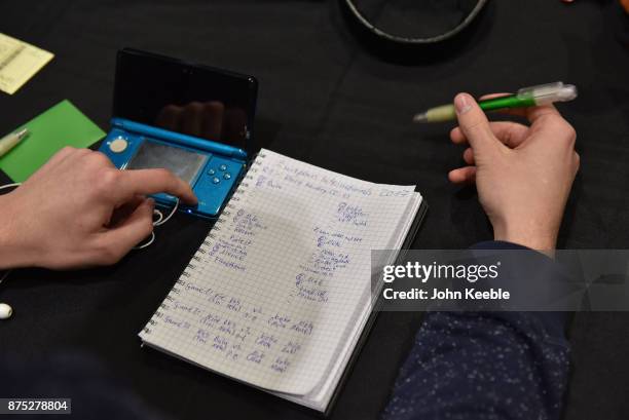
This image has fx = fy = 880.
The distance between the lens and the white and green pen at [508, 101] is twenty-seven inches.
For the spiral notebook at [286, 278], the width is five inches.
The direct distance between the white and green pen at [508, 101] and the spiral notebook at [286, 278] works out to nine inches.
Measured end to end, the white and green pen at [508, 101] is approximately five inches.
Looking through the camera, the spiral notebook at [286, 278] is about twenty-six inches away.
